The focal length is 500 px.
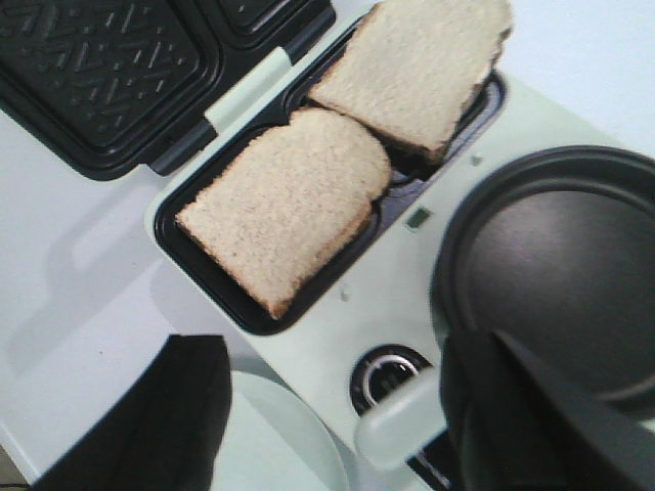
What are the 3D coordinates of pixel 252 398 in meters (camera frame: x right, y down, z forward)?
(-0.051, 0.117, 0.359)

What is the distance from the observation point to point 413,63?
322 millimetres

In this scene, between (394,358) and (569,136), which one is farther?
(569,136)

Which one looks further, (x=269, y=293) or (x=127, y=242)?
(x=127, y=242)

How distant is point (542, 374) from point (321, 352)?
227 millimetres

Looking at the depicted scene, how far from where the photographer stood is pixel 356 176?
0.310 meters

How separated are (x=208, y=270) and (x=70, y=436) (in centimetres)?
17.1

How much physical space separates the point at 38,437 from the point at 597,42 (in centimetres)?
54.1

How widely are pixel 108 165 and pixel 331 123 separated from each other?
148mm

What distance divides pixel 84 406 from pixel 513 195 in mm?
345

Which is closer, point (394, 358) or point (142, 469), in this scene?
point (142, 469)

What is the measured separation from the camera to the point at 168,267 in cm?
41.1

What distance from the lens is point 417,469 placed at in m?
0.281

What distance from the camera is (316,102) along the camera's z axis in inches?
12.74

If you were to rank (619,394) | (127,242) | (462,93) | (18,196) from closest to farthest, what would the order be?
(619,394) < (462,93) < (127,242) < (18,196)

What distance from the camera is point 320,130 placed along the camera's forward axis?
0.316 meters

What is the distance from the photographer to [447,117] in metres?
0.323

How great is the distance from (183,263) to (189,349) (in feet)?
0.821

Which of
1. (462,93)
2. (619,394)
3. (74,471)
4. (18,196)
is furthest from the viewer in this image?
(18,196)

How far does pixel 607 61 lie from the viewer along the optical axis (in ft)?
1.361

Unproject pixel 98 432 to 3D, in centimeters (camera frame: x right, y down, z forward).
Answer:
(-3.5, 3.1, 7.8)

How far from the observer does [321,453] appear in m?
0.338

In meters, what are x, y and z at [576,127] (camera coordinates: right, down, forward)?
(0.167, -0.071, 0.337)
